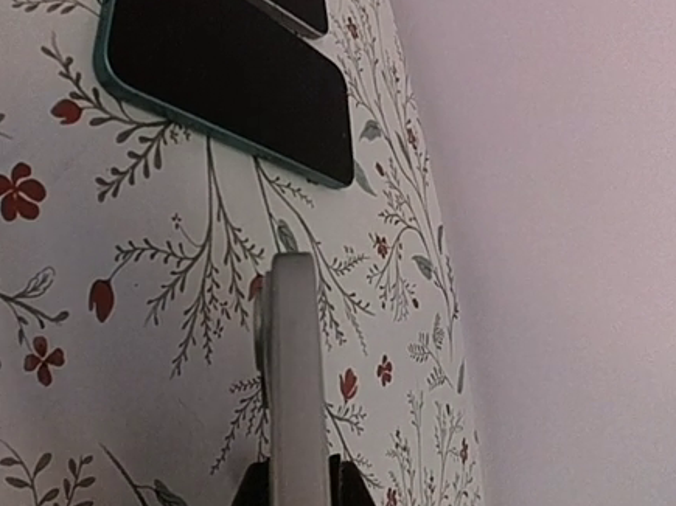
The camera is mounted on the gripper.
Relative to the camera, is the surface at (128, 497) farther off than the surface at (670, 441)? Yes or no?
Answer:
no
Which is farther away in this picture, the surface at (106, 24) or the surface at (552, 19)?
Answer:
the surface at (552, 19)
Which one is farther, camera-wise: the surface at (114, 342) or the surface at (277, 55)?
Answer:
the surface at (277, 55)
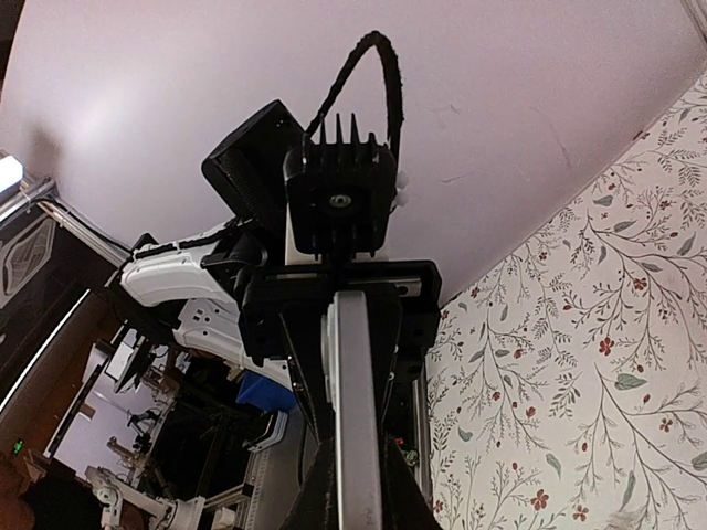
Relative to the camera, is the surface at (539, 402) farther off than the surface at (419, 97)? Yes or no?
Answer:
no
Which is farther away in this picture, the surface at (419, 451) or the surface at (209, 198)?
Answer:
the surface at (209, 198)
Which one is farther, camera-wise: the surface at (404, 370) or the surface at (126, 413)?
Answer:
the surface at (126, 413)
